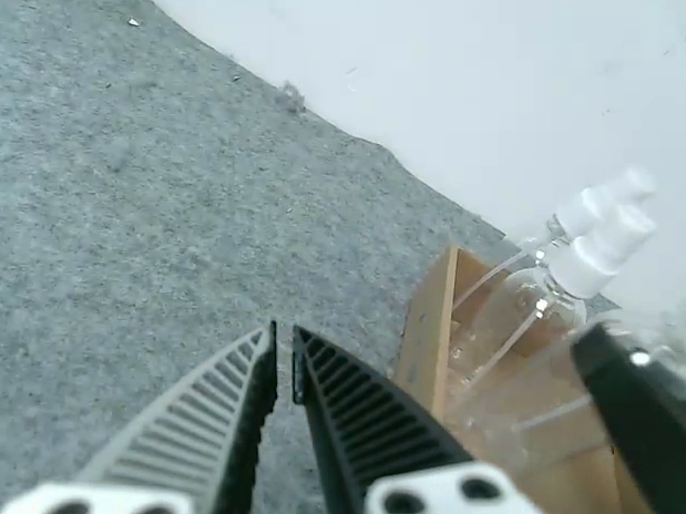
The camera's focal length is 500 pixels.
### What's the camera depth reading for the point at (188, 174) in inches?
11.6 inches

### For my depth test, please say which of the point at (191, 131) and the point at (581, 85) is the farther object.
the point at (581, 85)

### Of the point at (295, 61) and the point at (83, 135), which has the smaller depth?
the point at (83, 135)

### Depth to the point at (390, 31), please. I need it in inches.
17.6 inches

